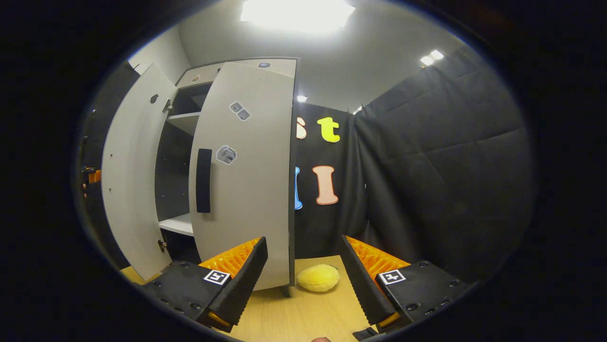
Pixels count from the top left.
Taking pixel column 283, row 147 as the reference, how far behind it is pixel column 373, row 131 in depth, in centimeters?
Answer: Approx. 58.5cm
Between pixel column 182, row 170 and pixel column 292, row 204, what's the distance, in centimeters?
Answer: Approx. 62.3cm
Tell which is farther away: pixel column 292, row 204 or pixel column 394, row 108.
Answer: Pixel column 394, row 108
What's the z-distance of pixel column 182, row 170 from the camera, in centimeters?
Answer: Approx. 58.3cm
